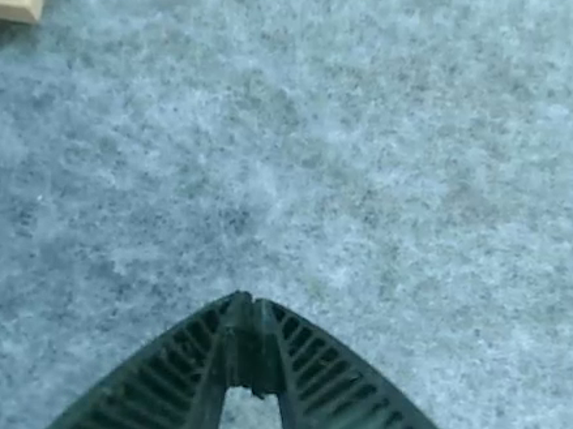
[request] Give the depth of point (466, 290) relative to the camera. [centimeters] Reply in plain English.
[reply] From the viewpoint of this photo, point (466, 290) is 13.9 cm away.
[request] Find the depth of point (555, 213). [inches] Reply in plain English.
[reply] Point (555, 213) sits 5.6 in from the camera.
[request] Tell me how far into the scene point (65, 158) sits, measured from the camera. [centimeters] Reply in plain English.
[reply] The distance between the lens and point (65, 158) is 13.3 cm.
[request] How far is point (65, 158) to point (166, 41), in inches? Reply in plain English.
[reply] Measured point to point, point (65, 158) and point (166, 41) are 1.4 in apart.
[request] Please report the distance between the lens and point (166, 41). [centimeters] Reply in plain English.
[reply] From the lens, point (166, 41) is about 13.8 cm away.
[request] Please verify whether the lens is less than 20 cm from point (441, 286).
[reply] yes
